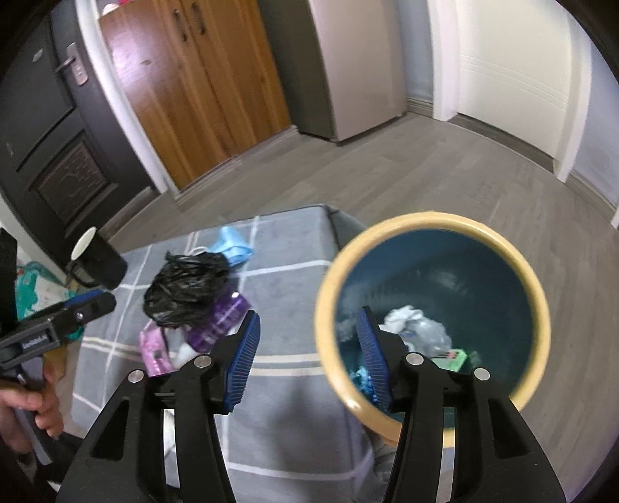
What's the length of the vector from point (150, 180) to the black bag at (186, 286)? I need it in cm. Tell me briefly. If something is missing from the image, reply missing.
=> Around 127.4 cm, point to point.
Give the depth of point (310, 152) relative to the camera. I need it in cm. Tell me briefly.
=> Point (310, 152) sits about 94.9 cm away.
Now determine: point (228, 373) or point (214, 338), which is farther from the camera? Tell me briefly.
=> Point (214, 338) is the more distant one.
